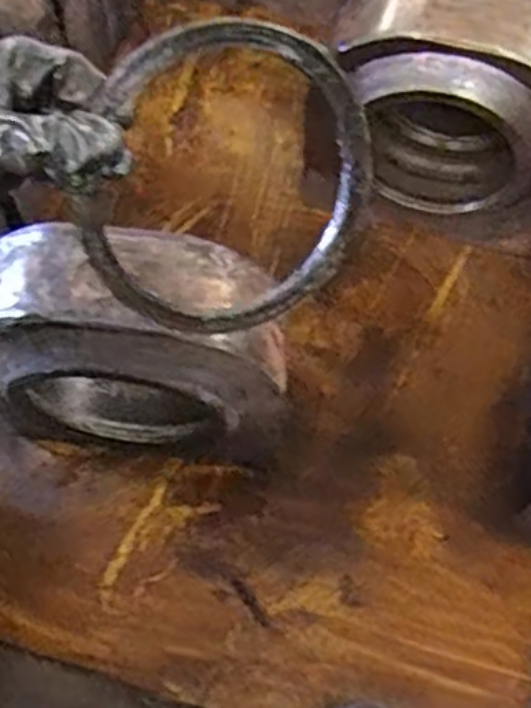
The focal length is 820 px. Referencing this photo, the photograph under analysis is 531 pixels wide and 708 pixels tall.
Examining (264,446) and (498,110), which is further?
(264,446)

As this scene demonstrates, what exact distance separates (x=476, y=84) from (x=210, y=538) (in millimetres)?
524

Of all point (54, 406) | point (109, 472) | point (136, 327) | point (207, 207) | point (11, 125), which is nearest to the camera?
point (11, 125)

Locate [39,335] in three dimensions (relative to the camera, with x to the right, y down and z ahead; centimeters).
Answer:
(-18.1, -1.5, 65.0)

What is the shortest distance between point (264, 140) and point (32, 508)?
0.57 m

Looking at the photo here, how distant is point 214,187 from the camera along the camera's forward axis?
1066 mm

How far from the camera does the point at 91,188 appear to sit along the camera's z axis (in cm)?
47.9

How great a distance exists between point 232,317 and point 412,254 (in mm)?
503

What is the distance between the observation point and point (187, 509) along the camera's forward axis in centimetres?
87.7

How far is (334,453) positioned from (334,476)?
2.7 centimetres

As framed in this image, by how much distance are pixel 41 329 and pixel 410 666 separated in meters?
0.49

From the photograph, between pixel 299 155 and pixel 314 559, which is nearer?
pixel 314 559

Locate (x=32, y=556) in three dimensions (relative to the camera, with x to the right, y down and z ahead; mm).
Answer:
(-243, 211, 851)

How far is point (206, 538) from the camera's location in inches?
34.10

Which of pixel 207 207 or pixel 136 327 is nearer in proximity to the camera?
pixel 136 327

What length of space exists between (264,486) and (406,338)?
247mm

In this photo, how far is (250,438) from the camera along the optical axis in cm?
90.1

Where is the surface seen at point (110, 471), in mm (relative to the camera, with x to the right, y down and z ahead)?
(-171, 129, 898)

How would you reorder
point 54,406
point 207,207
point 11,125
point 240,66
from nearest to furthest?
point 11,125, point 54,406, point 207,207, point 240,66

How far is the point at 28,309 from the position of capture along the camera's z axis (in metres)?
0.64

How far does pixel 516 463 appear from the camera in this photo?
88.5 cm

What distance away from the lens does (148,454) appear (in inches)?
35.62

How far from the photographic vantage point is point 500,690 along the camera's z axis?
0.80 metres
